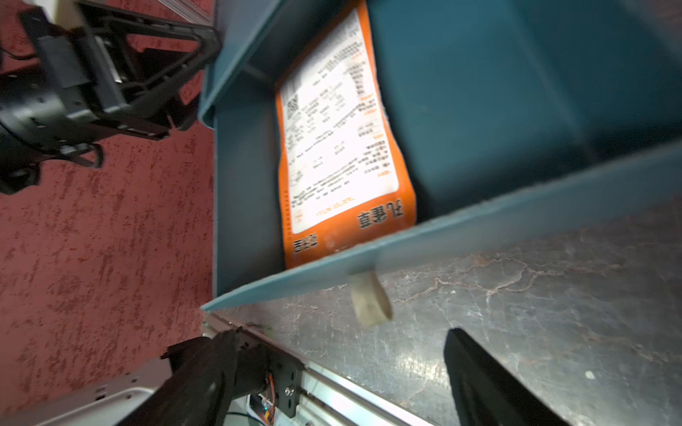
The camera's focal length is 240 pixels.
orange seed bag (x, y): (343, 148)
